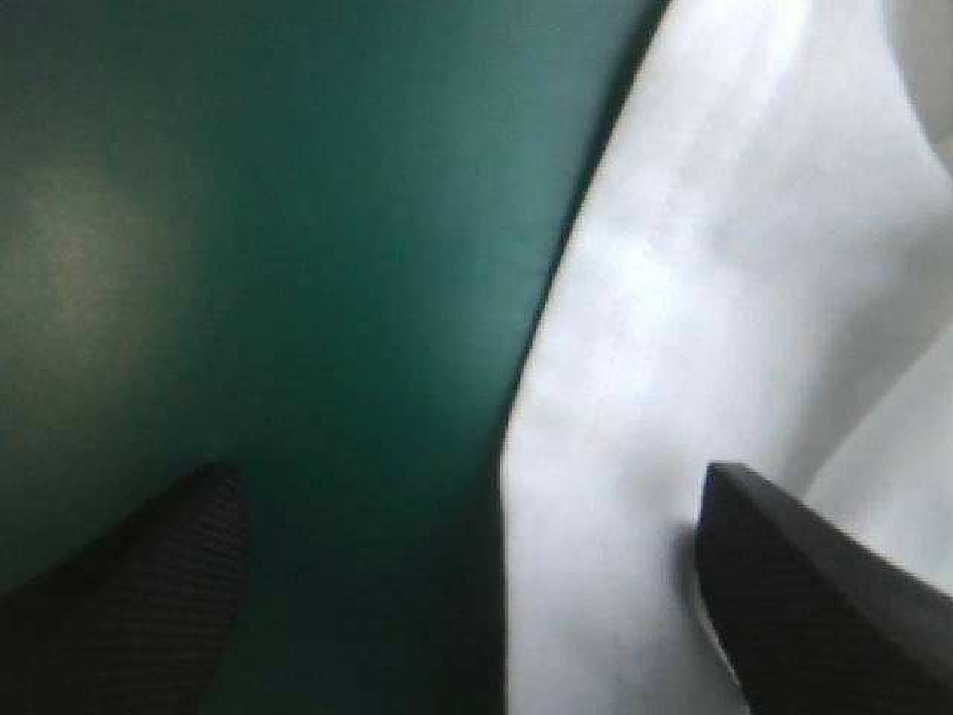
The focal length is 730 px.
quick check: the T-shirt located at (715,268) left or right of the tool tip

Right

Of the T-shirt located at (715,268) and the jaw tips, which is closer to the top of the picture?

The T-shirt located at (715,268)

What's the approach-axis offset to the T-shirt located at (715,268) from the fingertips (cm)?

About 1.9 cm

